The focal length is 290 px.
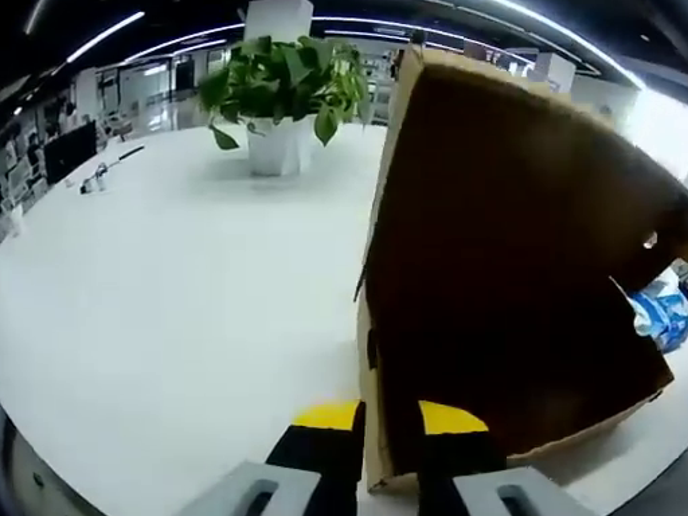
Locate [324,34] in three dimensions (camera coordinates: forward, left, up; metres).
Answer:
(4.921, 0.691, 5.021)

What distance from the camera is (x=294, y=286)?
1.054 ft

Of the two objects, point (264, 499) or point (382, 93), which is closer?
point (264, 499)

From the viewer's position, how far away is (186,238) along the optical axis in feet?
1.274

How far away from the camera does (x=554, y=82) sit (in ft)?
7.706

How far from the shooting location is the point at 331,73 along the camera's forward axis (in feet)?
1.469

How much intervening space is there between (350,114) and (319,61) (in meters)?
0.155

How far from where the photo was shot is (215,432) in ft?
0.607

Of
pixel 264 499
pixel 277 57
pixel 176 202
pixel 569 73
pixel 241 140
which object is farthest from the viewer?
pixel 569 73

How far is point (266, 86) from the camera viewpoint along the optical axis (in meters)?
0.399

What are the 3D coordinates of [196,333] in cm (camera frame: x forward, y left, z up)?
(26.1, 15.7, -7.5)

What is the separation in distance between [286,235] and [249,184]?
0.208 meters

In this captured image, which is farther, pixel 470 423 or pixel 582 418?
pixel 582 418

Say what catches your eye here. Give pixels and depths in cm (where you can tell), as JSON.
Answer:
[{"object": "brown cardboard shoe box", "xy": [512, 243]}, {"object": "round white table", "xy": [163, 297], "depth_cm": 29.4}]

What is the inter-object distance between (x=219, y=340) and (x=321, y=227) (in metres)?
0.225

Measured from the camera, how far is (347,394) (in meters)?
0.222

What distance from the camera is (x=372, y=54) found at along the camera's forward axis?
198.70 inches

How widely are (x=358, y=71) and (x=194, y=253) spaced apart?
0.488 metres
